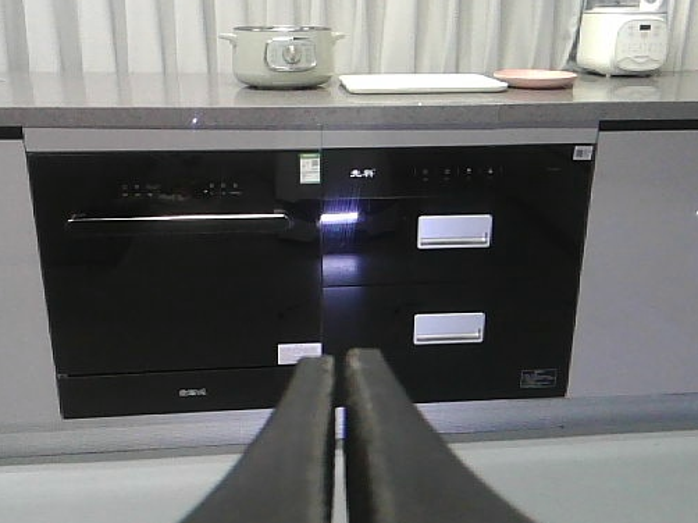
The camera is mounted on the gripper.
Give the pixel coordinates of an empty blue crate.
Not in frame

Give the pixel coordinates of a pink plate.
534,77

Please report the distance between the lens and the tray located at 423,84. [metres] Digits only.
1.67

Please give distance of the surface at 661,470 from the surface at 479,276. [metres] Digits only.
0.62

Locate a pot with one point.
282,56

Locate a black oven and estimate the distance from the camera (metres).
171,283, 1.50 meters

